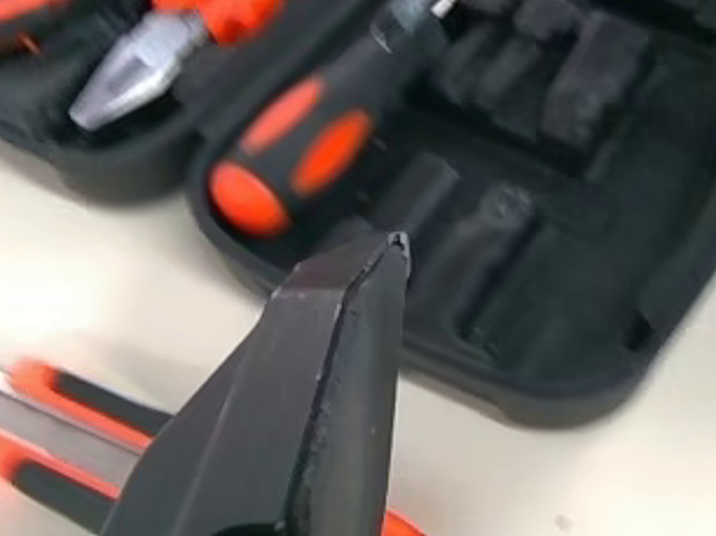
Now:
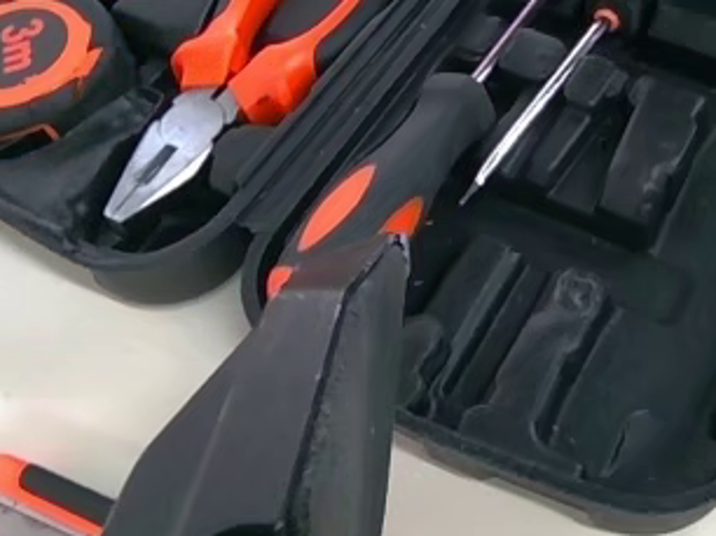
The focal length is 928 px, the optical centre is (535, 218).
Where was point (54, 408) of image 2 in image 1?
[16, 297]
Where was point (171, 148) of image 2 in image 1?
[138, 60]
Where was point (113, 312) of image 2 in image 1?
[79, 212]
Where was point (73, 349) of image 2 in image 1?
[38, 246]
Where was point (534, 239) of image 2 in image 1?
[474, 158]
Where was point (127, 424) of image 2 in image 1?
[81, 314]
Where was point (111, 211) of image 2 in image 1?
[77, 116]
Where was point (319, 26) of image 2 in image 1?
out of view
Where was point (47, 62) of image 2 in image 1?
out of view
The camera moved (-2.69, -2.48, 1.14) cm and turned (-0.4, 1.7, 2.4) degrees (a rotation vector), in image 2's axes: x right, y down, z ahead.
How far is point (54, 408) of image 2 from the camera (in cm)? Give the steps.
Same point in image 1: (16, 297)
Lens distortion: too large to triangulate
Depth by eye ≈ 25.7 cm
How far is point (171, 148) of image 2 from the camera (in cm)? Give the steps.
Same point in image 1: (138, 60)
Lens distortion: small
Without the rotation = (138, 60) rotated by (0.4, -1.7, -2.4) degrees = (98, 69)
Parallax in y = 69 - 148 = -79 px
Pixels from centre = 69 - 218 = -149 px
Depth = (focal length · move down - pixels from centre · move ahead) / parallax = (928 · (-2.48) - (-149) · 1.14) / (-79) = (-2301.44 - (-169.86)) / (-79) = -2131.58 / (-79) = 27.0 cm
